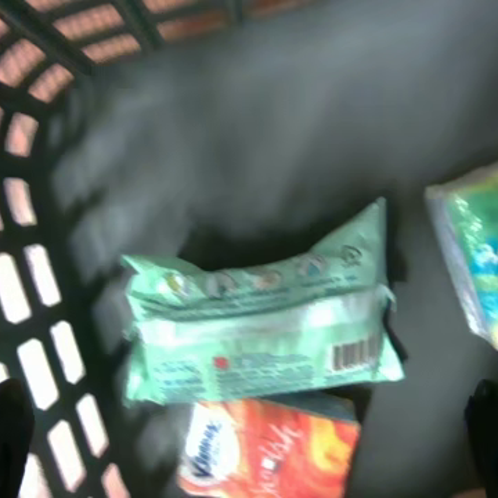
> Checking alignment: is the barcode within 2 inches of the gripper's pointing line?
no
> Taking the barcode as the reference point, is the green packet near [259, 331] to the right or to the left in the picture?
left
